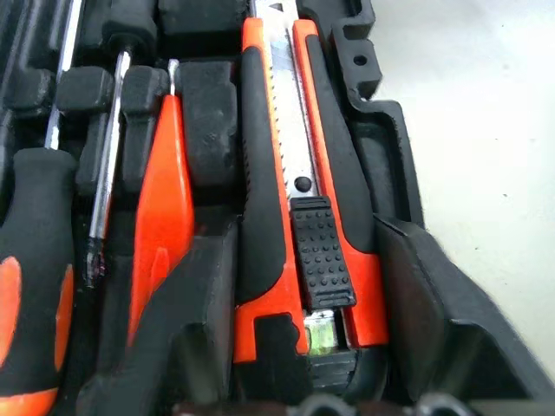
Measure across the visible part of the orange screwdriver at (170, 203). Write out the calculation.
Physical size ≈ 1.5 cm
Endpoints: (140, 201), (193, 205)
Apparent size = √((193 − 140)² + (205 − 201)²) = 53 px
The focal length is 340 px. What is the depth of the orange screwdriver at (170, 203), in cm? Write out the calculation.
Distance = focal length × physical size ÷ apparent size = 340 × 1.5 ÷ 53 = 9.6 cm
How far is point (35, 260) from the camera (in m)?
0.089
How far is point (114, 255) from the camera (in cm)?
9.8
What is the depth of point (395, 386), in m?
0.079
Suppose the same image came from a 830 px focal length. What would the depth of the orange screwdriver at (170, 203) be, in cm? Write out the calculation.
Distance = focal length × physical size ÷ apparent size = 830 × 1.5 ÷ 53 = 23.5 cm
